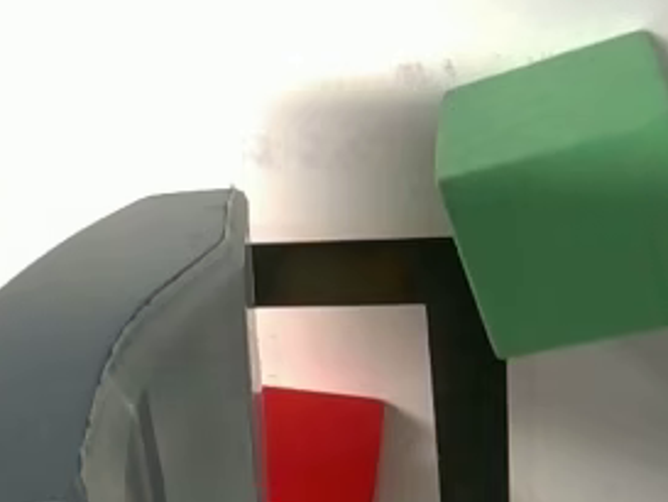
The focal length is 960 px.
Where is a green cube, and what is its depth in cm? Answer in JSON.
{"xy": [566, 177], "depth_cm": 15.8}
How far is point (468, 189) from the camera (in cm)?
16.3
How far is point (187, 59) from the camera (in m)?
0.205
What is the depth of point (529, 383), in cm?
23.2
